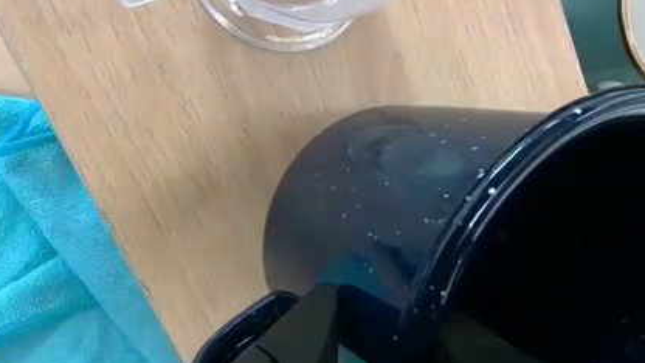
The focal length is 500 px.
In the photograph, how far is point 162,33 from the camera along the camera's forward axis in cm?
16.7

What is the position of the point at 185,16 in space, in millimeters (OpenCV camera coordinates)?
(-45, -53, 168)

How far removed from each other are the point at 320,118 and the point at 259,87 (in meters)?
0.024

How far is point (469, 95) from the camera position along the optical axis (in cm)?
19.7

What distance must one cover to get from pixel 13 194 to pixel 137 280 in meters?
0.156

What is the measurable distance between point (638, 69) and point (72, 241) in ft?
1.016

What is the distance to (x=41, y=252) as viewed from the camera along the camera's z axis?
0.922 feet

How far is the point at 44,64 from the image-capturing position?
0.521 ft

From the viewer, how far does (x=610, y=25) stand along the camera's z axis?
25.6cm

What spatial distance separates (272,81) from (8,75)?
187mm

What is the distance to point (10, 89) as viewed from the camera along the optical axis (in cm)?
28.1

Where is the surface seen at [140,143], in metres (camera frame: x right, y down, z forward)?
(-0.060, -0.012, 0.167)

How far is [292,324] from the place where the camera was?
82mm

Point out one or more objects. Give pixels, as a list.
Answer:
- black mug [512, 280]

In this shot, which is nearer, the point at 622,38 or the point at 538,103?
the point at 538,103

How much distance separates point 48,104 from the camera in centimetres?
15.9

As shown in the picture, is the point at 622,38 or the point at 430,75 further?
the point at 622,38

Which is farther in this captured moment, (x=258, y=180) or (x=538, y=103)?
(x=538, y=103)
